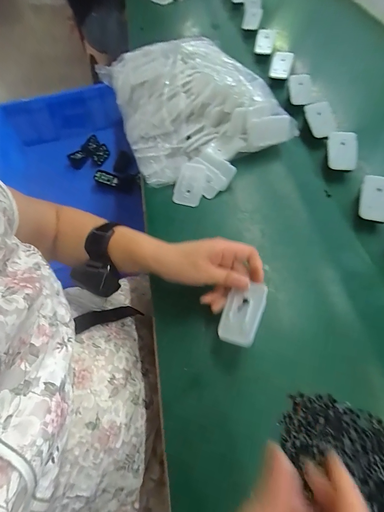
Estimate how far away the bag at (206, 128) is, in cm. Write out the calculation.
Opposite edges: (124, 53), (225, 189)
True span ≈ 30.3 cm
Span in the image = √((225 - 124)² + (189 - 53)²) = 169 px
Focal length ≈ 270 px
Depth = focal length · true span / span in the image = 270 · 30.3 / 169 = 48.4 cm
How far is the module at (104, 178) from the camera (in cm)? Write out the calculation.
Opposite edges: (94, 174), (119, 182)
True span ≈ 7.6 cm
Span in the image = √((119 - 94)² + (182 - 174)²) = 26 px
Depth = focal length · true span / span in the image = 270 · 7.6 / 26 = 78.9 cm
